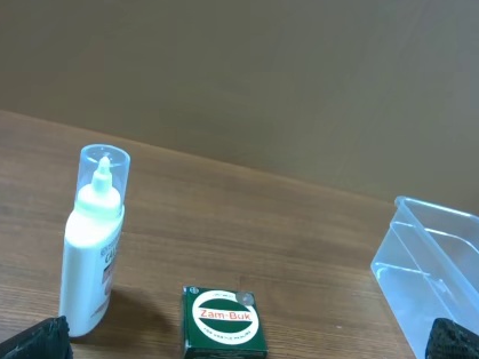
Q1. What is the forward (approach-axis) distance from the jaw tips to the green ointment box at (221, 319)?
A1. 154 mm.

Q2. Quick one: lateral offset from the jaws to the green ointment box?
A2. Left: 24 mm.

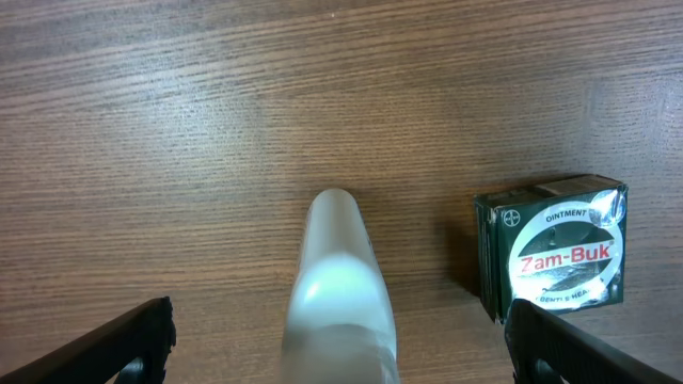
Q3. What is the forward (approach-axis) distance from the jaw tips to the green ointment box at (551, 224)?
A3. 67 mm.

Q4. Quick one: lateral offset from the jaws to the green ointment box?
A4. Right: 98 mm.

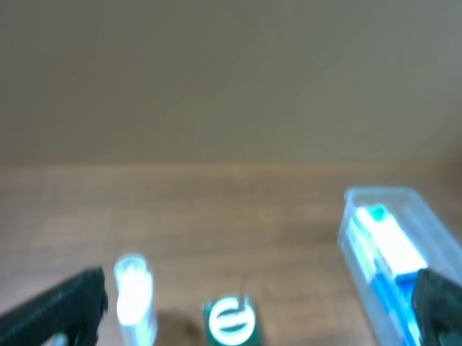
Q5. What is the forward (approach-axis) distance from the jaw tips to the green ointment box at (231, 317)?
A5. 200 mm.

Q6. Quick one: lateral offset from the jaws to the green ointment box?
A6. Left: 37 mm.

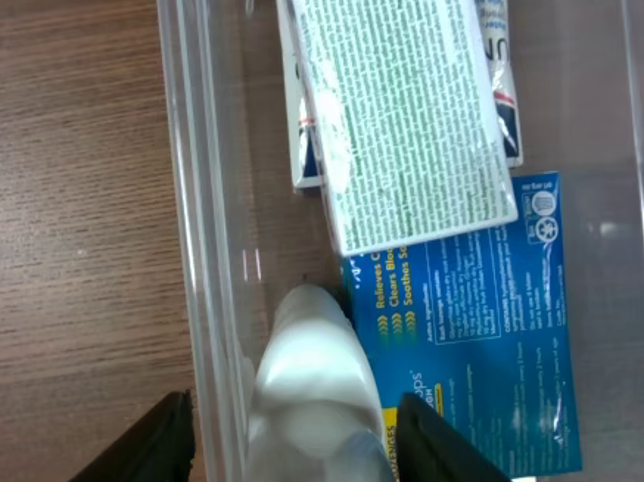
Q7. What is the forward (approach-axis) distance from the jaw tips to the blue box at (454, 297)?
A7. 73 mm.

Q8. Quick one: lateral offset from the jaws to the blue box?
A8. Right: 56 mm.

